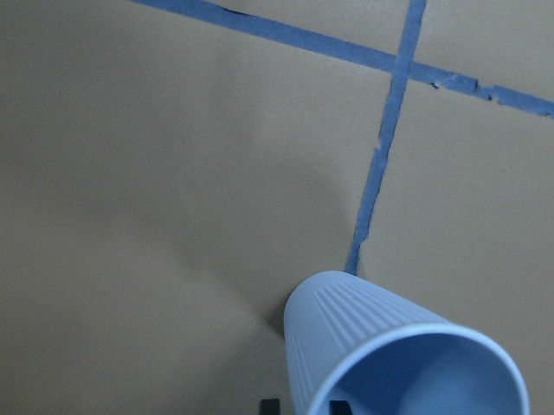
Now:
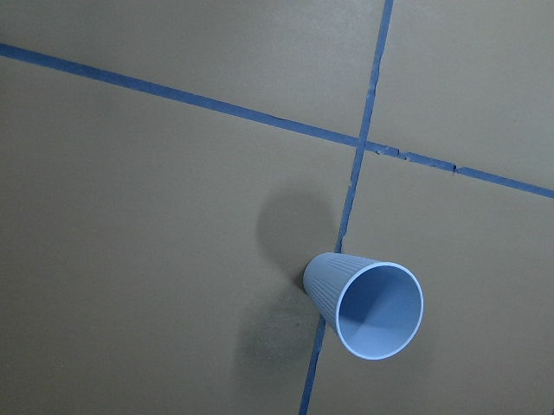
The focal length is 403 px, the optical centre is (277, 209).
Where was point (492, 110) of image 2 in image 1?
out of view
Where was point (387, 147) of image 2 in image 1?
[454, 75]
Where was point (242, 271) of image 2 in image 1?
[168, 301]
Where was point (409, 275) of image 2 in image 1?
[498, 355]
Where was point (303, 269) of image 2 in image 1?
[284, 299]
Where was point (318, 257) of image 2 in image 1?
[312, 280]
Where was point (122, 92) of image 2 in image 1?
out of view
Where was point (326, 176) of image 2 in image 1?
[332, 129]
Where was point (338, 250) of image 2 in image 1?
[353, 267]
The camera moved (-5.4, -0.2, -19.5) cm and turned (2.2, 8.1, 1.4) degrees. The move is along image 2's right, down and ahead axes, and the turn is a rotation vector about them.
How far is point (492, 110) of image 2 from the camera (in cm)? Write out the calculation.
Match in image 1: out of view, so can't triangulate
Estimated depth: about 48.1 cm
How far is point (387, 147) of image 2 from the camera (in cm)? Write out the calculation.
Match in image 1: (454, 75)
Lens distortion: small
With the camera's turn undone = (454, 75) rotated by (-2.2, -8.1, -1.4) degrees = (385, 95)
Parallax in y = 95 - 147 = -52 px
Pixels from centre = 95 - 209 = -114 px
Depth = (focal length * move down - pixels from centre * move ahead) / parallax = (403 * (-0.2) - (-114) * (-19.5)) / (-52) = (-80.6 - 2223) / (-52) = -2303.6 / (-52) = 44.3 cm
